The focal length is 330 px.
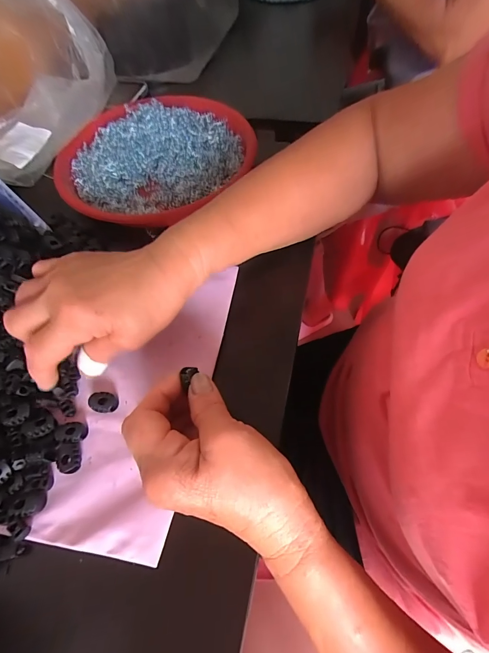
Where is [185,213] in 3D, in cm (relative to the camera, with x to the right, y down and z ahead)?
(-5.9, -12.0, 37.6)

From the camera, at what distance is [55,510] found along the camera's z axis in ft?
0.80

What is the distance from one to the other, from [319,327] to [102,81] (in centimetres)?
88.1

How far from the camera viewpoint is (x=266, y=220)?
0.28m

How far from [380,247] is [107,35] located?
22.53 inches

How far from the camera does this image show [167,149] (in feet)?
1.36

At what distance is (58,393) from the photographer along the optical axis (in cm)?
29.2

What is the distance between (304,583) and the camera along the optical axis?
0.17 meters

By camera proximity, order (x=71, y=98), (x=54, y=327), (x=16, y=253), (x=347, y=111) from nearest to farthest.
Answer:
1. (x=54, y=327)
2. (x=347, y=111)
3. (x=16, y=253)
4. (x=71, y=98)

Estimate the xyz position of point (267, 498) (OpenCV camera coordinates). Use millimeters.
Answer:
(15, 97, 174)

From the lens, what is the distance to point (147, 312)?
0.24 meters

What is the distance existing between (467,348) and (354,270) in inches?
38.76

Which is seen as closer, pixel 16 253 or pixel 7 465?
pixel 7 465

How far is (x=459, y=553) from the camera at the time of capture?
0.14 m

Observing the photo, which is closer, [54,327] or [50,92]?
[54,327]

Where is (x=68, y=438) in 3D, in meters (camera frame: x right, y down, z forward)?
(-0.134, 0.090, 0.266)

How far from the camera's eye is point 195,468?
17.6 centimetres

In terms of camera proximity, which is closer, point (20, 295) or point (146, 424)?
point (146, 424)

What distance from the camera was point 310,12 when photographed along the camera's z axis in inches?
27.76

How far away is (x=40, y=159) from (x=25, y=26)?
209mm

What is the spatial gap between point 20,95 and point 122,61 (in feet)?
0.51

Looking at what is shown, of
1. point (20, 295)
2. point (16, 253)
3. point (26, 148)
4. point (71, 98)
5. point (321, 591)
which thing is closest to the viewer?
point (321, 591)

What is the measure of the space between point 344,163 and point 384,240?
477 mm
